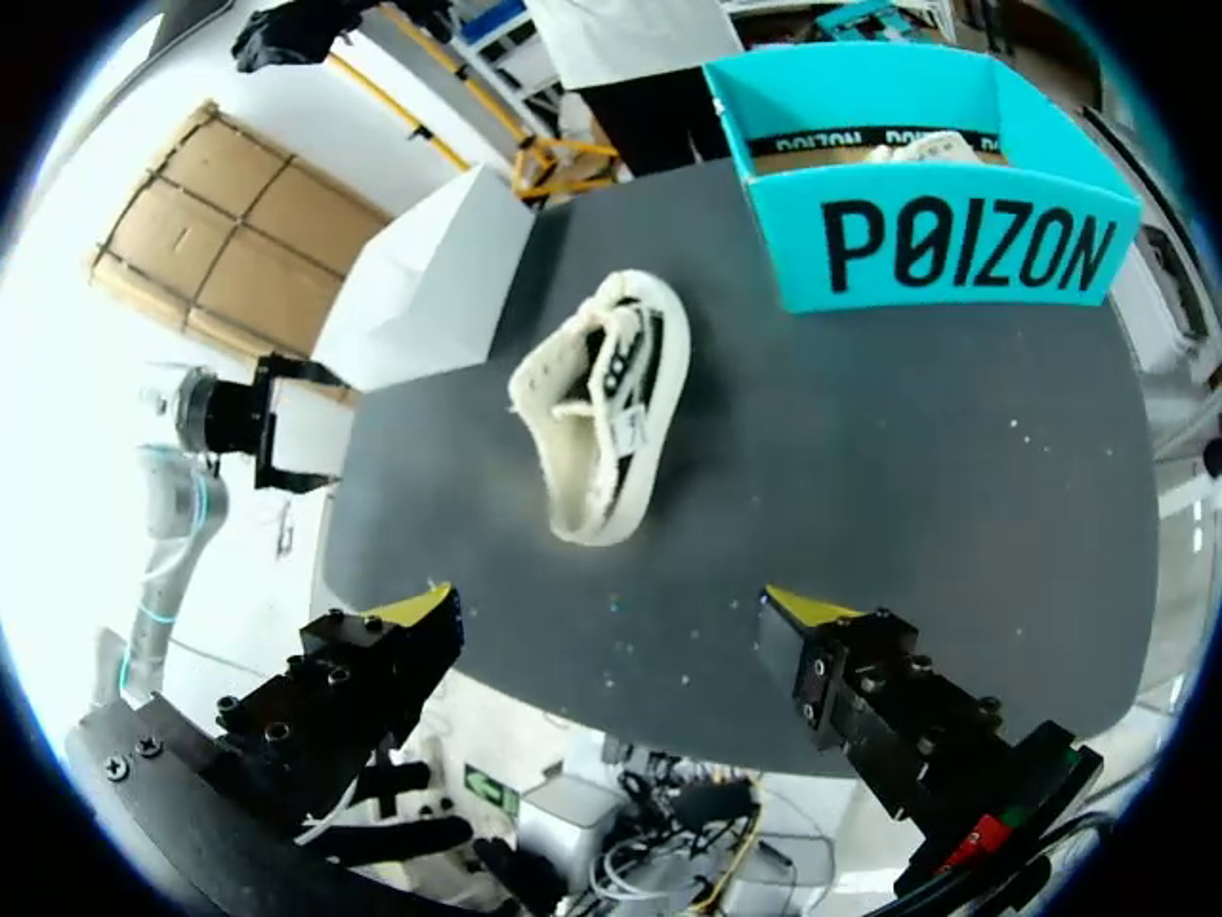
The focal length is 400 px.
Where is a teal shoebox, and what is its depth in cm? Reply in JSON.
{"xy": [812, 190], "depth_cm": 19.5}
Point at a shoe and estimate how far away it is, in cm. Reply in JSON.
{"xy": [596, 392], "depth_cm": 28.2}
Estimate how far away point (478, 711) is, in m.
1.215
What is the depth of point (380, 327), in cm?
44.3
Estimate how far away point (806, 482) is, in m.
0.283
